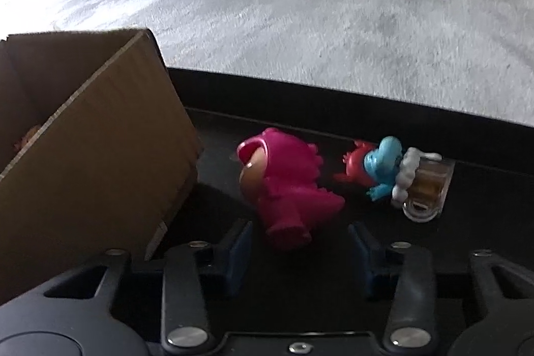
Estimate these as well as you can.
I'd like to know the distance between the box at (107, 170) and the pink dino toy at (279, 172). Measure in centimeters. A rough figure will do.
~8 centimeters
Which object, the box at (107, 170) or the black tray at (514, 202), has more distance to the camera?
The black tray
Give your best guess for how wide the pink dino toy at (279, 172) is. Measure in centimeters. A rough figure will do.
~4 centimeters
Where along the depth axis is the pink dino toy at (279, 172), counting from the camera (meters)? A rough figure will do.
~0.18 meters
